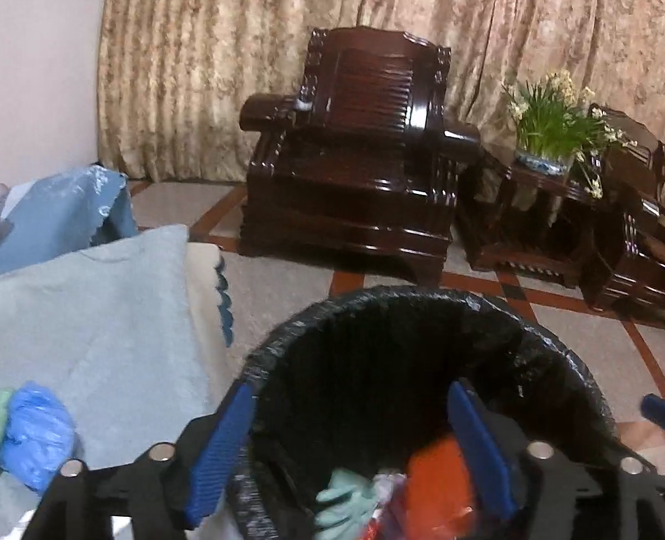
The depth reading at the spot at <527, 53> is 4.3 feet.
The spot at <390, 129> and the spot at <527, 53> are 3.0 feet apart.
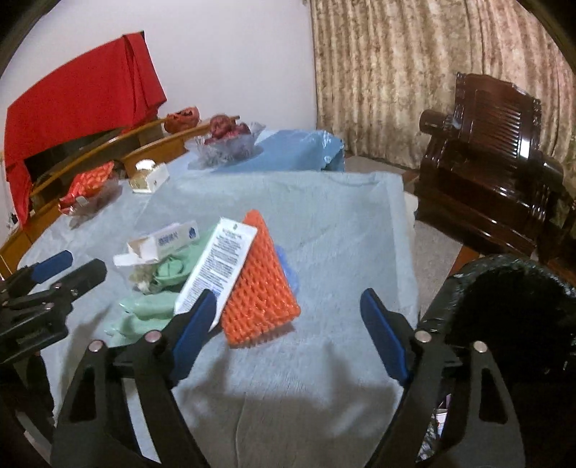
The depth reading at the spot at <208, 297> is 0.3 feet.
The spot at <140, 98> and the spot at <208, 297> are 4.5 feet apart.
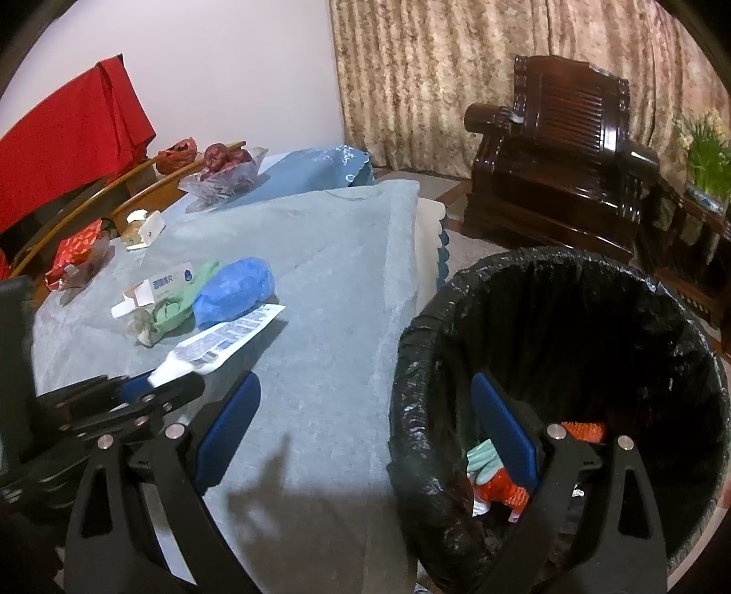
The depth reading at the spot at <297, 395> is 0.7 feet.
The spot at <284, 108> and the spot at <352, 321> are 7.1 feet apart.
